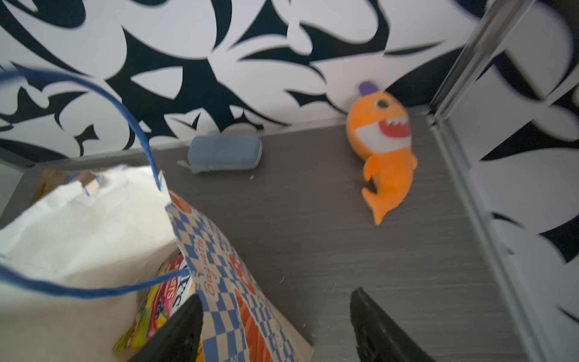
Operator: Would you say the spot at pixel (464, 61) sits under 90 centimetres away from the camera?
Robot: Yes
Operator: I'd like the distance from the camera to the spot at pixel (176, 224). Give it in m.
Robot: 0.158 metres
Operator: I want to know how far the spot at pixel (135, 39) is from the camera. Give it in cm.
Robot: 35.5 centimetres
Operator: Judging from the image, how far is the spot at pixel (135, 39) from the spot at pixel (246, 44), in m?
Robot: 0.193 metres
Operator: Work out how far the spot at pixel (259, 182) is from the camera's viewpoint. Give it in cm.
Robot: 45.5 centimetres
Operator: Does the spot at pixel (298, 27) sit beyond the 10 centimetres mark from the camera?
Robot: Yes
